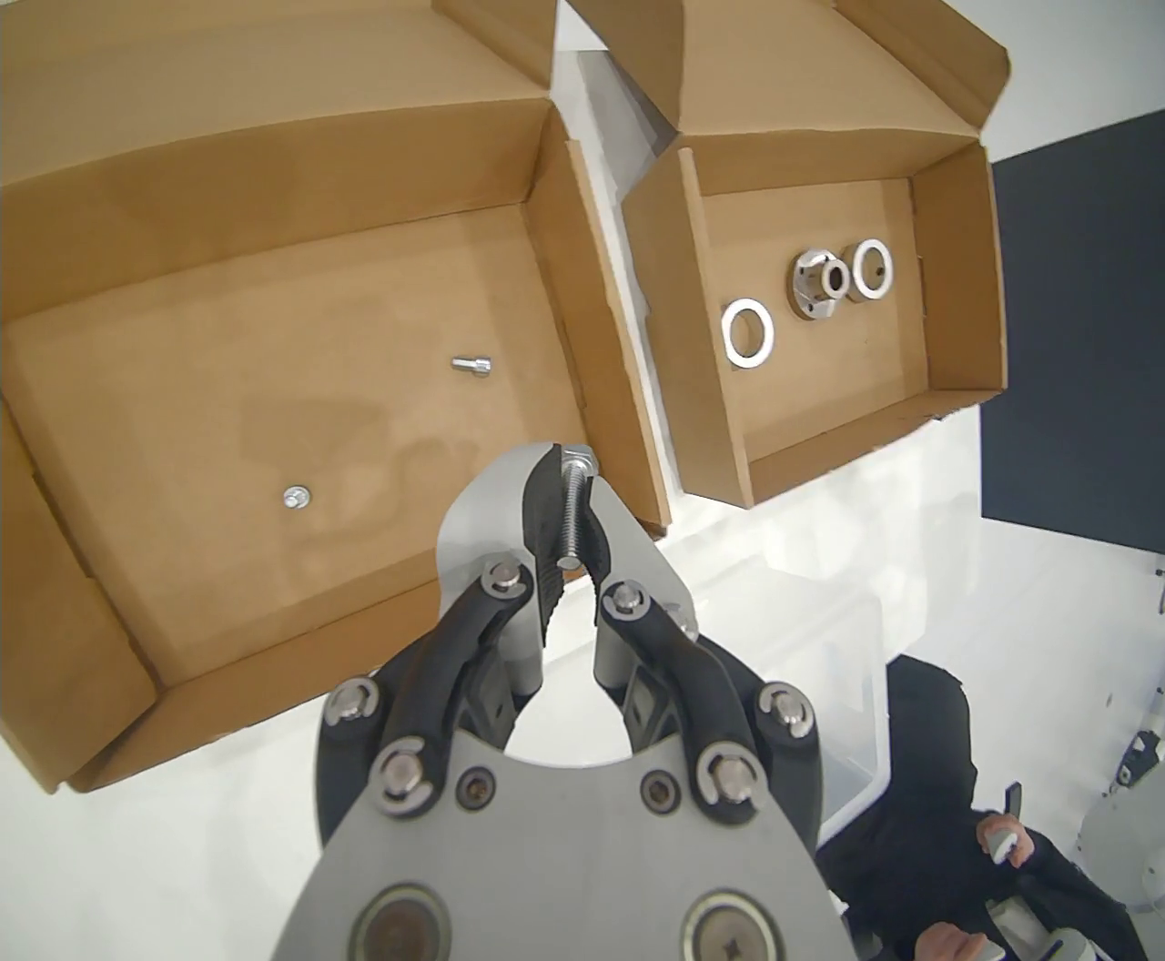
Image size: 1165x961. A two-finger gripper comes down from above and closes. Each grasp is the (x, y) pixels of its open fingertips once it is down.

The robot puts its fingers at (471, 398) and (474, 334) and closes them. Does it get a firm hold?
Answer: Yes

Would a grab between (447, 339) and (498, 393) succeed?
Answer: No

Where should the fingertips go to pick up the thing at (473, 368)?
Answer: [[470, 392], [476, 338]]

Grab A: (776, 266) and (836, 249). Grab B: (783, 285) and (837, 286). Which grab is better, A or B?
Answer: B

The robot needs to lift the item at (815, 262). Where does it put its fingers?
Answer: [[811, 233], [814, 337]]

